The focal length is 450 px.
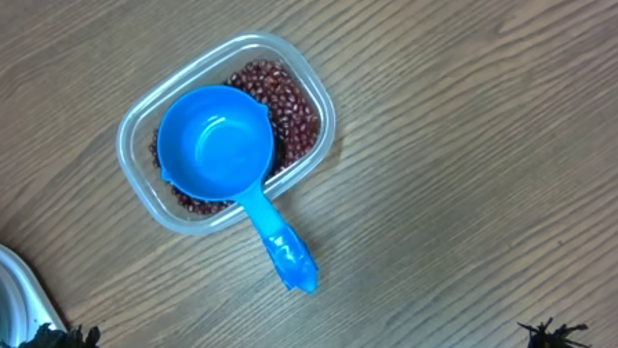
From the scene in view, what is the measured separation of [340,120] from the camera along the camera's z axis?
1.336ft

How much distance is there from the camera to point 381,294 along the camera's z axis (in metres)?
0.398

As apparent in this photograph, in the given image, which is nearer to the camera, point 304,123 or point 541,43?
point 304,123

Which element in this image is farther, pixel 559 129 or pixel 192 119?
pixel 559 129

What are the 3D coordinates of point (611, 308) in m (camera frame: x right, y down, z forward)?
(0.266, 0.118, 0.387)

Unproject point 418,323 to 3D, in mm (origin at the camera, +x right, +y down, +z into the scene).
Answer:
(98, 134, 395)

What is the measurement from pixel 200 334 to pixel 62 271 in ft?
0.473

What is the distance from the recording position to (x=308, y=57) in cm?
41.1

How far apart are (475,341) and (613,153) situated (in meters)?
0.206

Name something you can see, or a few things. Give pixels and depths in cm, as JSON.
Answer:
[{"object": "small blue scoop", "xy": [214, 145], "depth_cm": 37.5}]

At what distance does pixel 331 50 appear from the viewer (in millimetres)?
411

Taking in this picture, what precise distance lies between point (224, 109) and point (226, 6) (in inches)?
4.56

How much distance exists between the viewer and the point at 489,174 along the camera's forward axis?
0.398m

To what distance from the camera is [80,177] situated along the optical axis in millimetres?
418

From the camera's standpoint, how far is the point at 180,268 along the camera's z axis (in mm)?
409

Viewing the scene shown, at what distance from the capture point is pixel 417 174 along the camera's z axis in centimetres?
40.1

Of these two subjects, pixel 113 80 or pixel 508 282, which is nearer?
pixel 508 282

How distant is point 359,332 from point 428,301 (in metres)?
0.067
